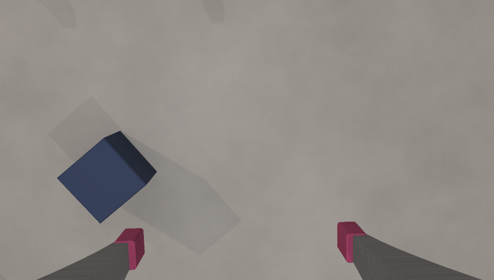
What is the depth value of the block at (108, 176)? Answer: 26.6 cm
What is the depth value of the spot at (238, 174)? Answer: 31.3 cm
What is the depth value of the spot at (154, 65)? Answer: 29.8 cm
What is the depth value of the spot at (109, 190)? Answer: 26.7 cm
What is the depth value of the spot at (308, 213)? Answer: 32.1 cm
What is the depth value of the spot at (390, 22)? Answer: 30.3 cm
